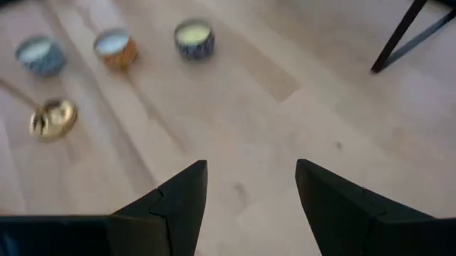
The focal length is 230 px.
**Which way does the patterned round tin candle at pixel x=40, y=56 slide in the picture if it's pulled away from the pale round candle at pixel x=192, y=35, left or right?**
Left

**Would the patterned round tin candle at pixel x=40, y=56 appear on the left or right if this photo were shown mirrored?**
Right

**Sorting the image centre and the patterned bowl at pixel x=115, y=45 by x descending, which comes first, the centre or the object?**
The centre

